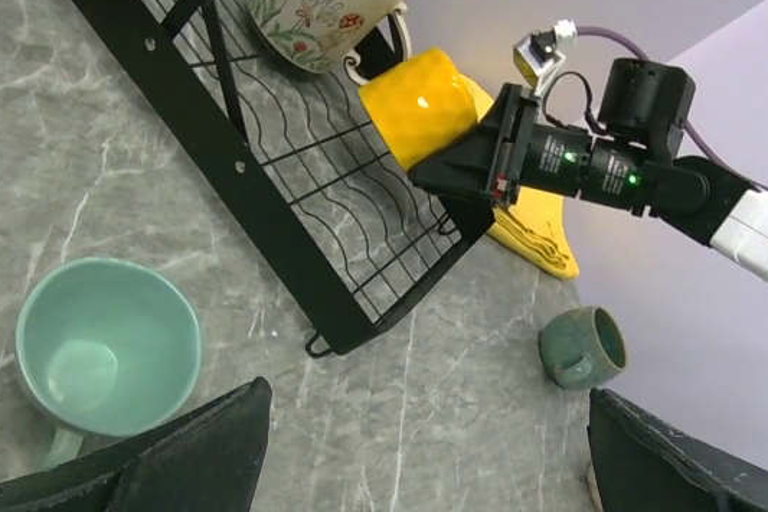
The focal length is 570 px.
To place a cup beside the teal-glazed mug @ [108, 333] on the side away from the glossy yellow mug @ [418, 104], should it go right or left of the teal-glazed mug @ [108, 333] in the image?
Answer: Left
For someone looking through this camera's viewfinder, is the teal-glazed mug @ [108, 333] on their left or right?
Answer: Left
If the photo is revealed on screen with an upward wipe, which of the teal-glazed mug @ [108, 333] or the glossy yellow mug @ [418, 104] shows up first?
Answer: The teal-glazed mug
